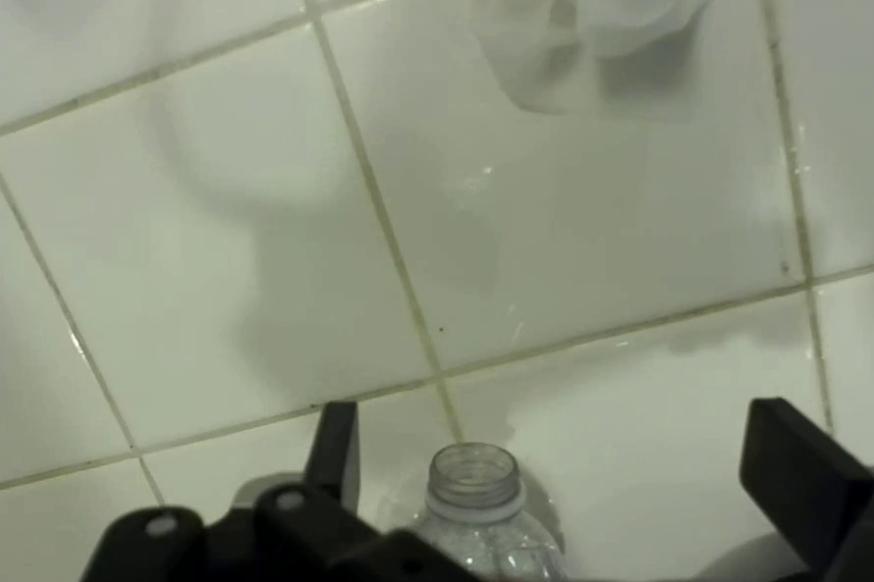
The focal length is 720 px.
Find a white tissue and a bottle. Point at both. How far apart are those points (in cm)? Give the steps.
White tissue: pixel (571, 32), depth ≈ 18.8 cm
Bottle: pixel (475, 523), depth ≈ 19.7 cm
Offset across the image ≈ 13.3 cm
Depth offset = 19.7 - 18.8 = 0.9 cm
Total distance = sqrt(offset across the image^2 + depth offset^2) = sqrt(13.3^2 + 0.9^2) = 13.3 cm
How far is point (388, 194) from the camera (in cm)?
20.9
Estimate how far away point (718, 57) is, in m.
0.186
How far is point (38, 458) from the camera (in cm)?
25.9
